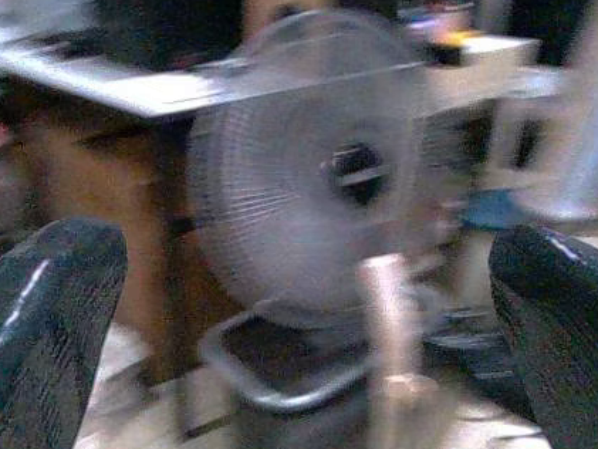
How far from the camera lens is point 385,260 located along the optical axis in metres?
0.471

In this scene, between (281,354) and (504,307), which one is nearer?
(504,307)

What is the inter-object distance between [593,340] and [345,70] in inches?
32.54

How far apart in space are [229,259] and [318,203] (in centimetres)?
15.0

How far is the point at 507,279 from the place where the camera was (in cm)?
10.7

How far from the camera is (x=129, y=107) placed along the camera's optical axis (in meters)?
0.910

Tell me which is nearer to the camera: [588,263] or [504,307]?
[588,263]

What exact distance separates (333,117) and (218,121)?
0.179 metres

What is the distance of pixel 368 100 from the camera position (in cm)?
88.7

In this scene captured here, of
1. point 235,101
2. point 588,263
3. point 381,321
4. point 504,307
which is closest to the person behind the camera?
point 588,263

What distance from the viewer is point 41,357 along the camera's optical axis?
2.57 inches

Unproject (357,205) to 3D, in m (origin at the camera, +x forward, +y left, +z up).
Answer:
(0.856, -0.084, 0.029)

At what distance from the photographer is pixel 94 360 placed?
0.310 ft

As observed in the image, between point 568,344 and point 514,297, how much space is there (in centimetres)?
1.9

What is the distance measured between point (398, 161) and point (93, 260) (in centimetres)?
86.2

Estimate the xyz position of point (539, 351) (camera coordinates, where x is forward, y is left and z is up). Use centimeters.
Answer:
(9.3, -3.7, -2.0)

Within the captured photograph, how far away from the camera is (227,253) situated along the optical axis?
789mm

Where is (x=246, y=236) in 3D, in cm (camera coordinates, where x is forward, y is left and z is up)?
(78.3, 7.2, -1.6)

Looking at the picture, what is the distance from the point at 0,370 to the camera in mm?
60

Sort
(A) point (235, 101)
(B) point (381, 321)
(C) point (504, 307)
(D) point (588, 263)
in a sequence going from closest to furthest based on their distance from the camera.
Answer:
(D) point (588, 263) < (C) point (504, 307) < (B) point (381, 321) < (A) point (235, 101)

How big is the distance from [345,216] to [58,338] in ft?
2.596

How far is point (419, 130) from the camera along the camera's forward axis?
3.129 ft

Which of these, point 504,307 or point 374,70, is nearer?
point 504,307
